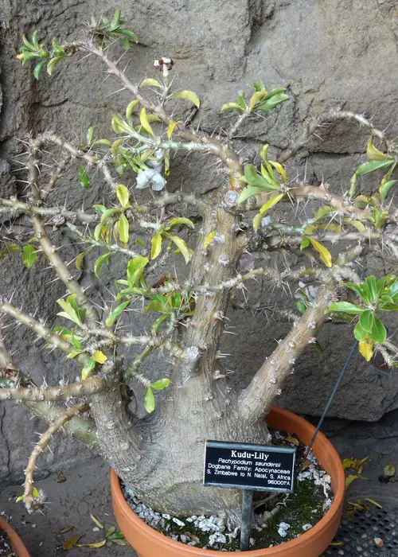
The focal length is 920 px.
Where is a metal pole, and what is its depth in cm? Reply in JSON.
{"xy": [331, 398], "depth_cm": 116.1}
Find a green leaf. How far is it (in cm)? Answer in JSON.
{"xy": [372, 166], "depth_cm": 97.4}
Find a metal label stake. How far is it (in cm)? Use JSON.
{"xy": [248, 473], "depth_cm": 107.4}
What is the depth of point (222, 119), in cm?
127.9
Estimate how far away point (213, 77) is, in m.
1.27
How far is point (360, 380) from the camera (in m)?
1.44
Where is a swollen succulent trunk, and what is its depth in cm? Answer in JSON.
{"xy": [187, 403], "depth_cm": 114.2}
